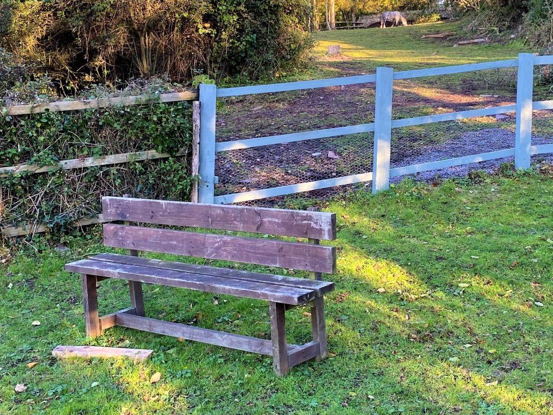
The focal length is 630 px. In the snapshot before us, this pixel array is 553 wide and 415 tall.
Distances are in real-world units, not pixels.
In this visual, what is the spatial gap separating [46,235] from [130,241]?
2.00 m

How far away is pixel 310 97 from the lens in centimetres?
1389

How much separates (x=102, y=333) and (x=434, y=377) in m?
2.22

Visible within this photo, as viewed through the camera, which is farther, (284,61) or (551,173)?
(284,61)

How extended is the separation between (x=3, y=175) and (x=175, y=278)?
8.35 feet

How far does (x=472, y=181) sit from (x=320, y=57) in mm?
15291

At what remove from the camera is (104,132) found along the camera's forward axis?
604cm

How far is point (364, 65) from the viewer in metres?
18.8

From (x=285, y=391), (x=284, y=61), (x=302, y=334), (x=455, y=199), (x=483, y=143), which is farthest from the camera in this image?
(x=284, y=61)

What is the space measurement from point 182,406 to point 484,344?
1.81 m

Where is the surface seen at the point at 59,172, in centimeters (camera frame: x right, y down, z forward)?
(-190, -33, 594)

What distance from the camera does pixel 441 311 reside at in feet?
14.4

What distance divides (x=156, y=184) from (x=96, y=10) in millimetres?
8872

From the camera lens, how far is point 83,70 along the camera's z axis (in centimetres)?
1530

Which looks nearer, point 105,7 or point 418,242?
point 418,242

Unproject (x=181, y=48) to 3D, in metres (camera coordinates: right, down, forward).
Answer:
(-2.18, -3.71, 14.72)

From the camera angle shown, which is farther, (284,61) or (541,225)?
(284,61)

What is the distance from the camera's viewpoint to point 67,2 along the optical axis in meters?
13.8

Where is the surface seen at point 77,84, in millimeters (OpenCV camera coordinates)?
(-4188, -2665, 13930)

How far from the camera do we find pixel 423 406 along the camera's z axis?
10.9 ft

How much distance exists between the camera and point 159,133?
622cm

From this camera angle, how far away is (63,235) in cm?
611

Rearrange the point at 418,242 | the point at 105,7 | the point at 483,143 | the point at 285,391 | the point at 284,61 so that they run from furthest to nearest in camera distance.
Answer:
the point at 284,61
the point at 105,7
the point at 483,143
the point at 418,242
the point at 285,391
